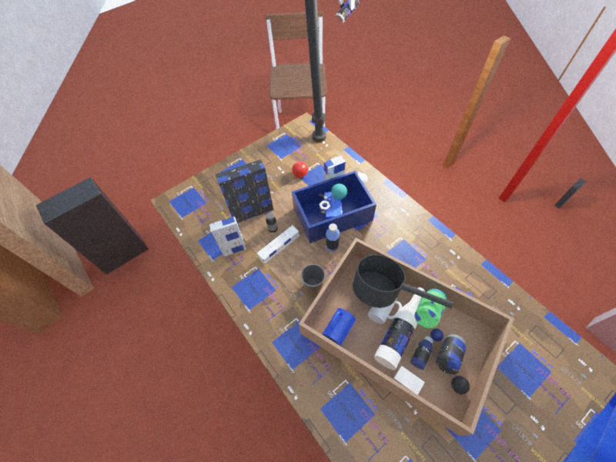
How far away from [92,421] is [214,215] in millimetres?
1413

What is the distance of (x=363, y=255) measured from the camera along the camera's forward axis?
4.651ft

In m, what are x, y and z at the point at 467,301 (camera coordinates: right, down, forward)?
(0.562, 0.248, 1.240)

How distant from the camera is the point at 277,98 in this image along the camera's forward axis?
8.752ft

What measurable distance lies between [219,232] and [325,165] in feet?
1.71

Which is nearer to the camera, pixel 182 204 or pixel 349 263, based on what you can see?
pixel 349 263

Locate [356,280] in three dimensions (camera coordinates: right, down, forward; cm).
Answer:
(17.0, 17.6, 124.7)

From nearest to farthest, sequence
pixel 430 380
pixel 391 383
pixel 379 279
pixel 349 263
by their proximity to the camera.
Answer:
1. pixel 391 383
2. pixel 430 380
3. pixel 379 279
4. pixel 349 263

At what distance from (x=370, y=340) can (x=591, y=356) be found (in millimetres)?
756

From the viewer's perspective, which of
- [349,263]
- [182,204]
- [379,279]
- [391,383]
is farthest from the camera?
[182,204]

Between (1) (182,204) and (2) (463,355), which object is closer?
(2) (463,355)

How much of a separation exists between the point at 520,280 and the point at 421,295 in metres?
1.51

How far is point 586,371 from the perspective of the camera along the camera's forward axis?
1.19 m

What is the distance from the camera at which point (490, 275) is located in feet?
4.57

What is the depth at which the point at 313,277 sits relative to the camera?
1406 mm

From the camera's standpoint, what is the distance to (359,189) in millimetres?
1545

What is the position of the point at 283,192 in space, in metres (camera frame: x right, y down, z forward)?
(-0.113, -0.178, 1.648)

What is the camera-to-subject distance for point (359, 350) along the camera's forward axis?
1.26 metres

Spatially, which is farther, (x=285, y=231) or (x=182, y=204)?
(x=182, y=204)

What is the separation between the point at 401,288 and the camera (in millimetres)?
1207

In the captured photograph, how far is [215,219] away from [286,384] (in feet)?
2.54

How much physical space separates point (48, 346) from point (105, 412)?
60.0cm

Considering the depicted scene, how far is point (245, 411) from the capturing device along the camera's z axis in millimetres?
1952
